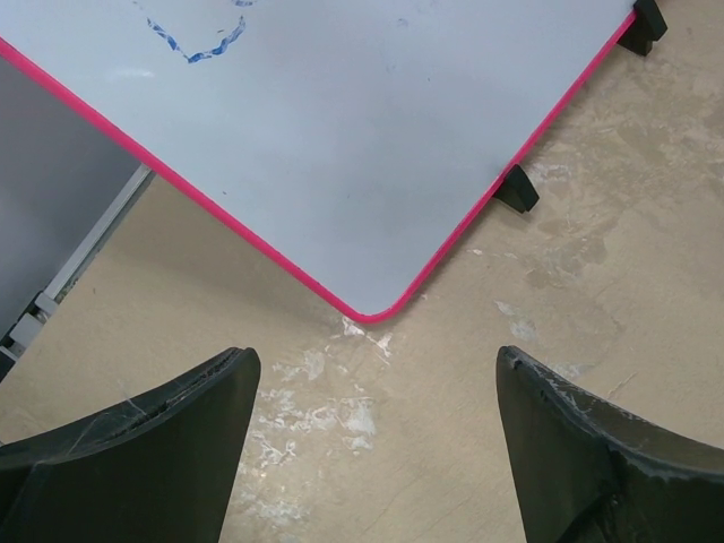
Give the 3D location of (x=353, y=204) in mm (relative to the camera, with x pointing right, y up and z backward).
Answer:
(-4, 38, -276)

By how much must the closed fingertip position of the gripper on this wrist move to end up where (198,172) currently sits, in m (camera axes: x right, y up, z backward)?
(-0.081, 0.074, -0.090)

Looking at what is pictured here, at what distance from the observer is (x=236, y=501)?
1.043 ft

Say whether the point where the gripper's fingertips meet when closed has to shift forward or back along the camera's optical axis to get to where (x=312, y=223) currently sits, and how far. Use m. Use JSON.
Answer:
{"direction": "forward", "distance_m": 0.122}

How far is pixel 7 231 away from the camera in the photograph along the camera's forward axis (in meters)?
0.367

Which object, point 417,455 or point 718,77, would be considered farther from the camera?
point 718,77

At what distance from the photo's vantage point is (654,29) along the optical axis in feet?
1.023

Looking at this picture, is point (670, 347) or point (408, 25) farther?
point (670, 347)

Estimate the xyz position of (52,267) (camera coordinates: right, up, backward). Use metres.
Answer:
(-0.245, 0.003, -0.404)

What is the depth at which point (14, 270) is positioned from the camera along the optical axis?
384mm

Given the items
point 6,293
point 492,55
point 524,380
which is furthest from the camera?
point 6,293

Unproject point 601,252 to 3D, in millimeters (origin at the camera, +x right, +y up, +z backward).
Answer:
(161, 13, -315)

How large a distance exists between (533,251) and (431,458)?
15.2 centimetres

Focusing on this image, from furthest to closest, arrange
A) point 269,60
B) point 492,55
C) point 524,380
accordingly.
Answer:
point 492,55 → point 269,60 → point 524,380

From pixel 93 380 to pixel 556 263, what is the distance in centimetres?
33.0

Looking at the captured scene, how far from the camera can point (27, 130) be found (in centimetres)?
34.1

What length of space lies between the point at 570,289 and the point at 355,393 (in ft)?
0.519

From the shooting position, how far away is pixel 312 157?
25.9cm

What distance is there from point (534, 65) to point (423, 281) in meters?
0.154

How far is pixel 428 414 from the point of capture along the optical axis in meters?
0.310

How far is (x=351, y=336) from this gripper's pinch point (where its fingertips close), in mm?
182

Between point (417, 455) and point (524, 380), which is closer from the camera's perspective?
point (524, 380)

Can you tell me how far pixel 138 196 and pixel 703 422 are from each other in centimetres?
43.4

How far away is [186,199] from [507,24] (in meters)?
0.251

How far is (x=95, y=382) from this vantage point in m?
0.351

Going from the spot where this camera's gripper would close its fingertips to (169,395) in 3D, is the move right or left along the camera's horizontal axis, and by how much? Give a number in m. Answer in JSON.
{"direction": "left", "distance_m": 0.043}

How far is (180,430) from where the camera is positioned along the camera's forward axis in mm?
98
